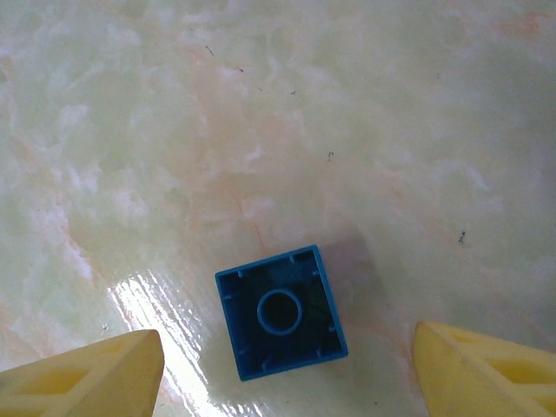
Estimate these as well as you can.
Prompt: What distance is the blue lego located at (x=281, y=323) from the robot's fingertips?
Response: 1.2 centimetres

